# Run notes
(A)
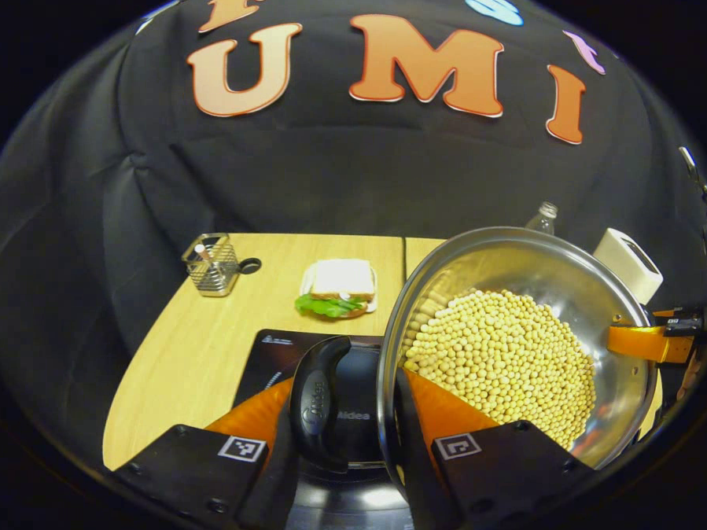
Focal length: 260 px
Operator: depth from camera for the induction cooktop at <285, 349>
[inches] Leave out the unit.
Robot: 11.1
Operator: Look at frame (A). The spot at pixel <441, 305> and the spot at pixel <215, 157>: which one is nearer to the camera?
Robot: spot at pixel <441, 305>
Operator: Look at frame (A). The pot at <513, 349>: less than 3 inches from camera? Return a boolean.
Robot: False
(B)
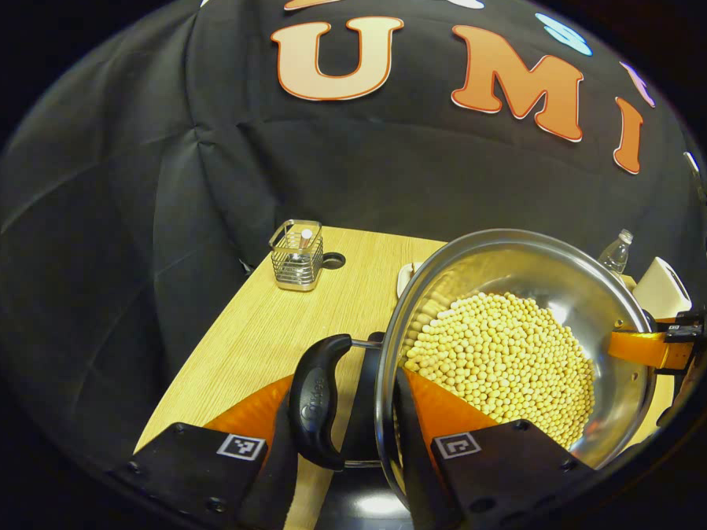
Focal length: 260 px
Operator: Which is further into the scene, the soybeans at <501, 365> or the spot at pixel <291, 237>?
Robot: spot at pixel <291, 237>
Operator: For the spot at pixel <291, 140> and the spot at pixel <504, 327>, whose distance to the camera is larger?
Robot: spot at pixel <291, 140>
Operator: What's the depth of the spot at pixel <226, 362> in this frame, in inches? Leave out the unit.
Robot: 11.1
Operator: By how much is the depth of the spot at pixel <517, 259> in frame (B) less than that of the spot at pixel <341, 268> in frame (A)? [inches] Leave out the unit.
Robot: 10.0
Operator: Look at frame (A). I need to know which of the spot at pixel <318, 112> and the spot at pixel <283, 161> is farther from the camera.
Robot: spot at pixel <283, 161>
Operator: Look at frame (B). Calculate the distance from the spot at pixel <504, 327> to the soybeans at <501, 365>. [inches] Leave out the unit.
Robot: 1.6
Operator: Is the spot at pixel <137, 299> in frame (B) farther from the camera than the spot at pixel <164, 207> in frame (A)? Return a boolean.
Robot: False
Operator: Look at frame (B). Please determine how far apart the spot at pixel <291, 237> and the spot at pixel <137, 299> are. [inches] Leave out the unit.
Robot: 17.1
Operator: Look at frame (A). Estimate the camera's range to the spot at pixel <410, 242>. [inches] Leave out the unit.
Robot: 23.1
